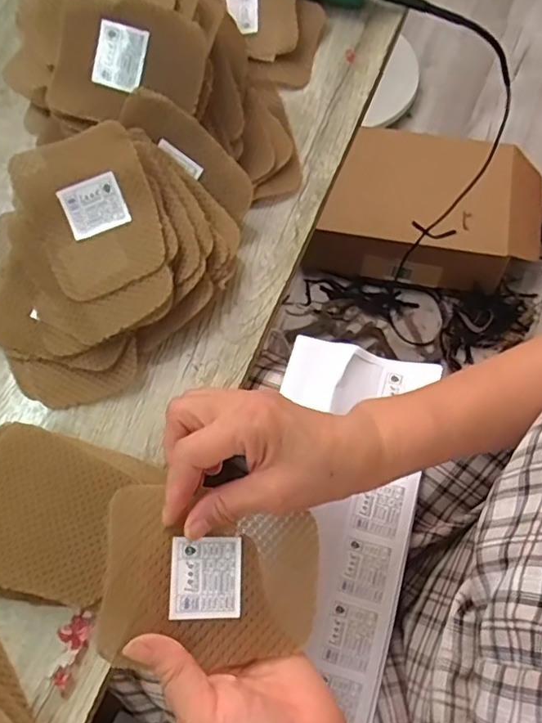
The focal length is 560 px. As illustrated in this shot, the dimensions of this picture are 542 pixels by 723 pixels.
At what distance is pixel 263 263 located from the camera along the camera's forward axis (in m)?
0.484

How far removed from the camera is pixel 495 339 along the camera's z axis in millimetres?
996

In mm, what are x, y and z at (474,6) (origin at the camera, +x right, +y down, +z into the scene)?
(488, -841, 1390)

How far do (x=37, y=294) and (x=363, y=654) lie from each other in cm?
35.7

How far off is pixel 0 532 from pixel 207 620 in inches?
6.36

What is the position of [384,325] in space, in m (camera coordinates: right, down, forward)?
(0.210, -0.065, 1.037)

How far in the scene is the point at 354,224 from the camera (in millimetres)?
1265

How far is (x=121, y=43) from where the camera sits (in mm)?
471

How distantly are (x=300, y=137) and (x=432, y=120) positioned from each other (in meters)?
0.813

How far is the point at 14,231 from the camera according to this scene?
1.512 ft

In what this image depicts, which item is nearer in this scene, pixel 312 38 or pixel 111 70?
pixel 111 70

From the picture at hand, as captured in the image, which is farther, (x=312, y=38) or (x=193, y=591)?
(x=312, y=38)

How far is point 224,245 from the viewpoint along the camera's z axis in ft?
1.518

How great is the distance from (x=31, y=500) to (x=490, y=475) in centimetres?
32.8

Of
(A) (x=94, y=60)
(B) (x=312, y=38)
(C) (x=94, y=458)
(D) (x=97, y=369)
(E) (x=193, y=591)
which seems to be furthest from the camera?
(B) (x=312, y=38)

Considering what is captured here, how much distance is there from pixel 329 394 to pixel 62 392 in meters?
0.207

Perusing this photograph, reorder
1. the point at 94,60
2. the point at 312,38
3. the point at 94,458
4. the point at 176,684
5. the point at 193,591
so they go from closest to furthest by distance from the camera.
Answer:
the point at 176,684, the point at 193,591, the point at 94,458, the point at 94,60, the point at 312,38

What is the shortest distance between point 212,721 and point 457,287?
0.912 metres

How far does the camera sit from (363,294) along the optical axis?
1.065m

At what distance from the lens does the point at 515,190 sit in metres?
1.026

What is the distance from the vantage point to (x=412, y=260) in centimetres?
101.7

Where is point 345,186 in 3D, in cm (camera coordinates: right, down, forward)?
(15.8, -36.5, 120.7)

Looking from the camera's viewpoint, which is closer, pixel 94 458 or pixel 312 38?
pixel 94 458
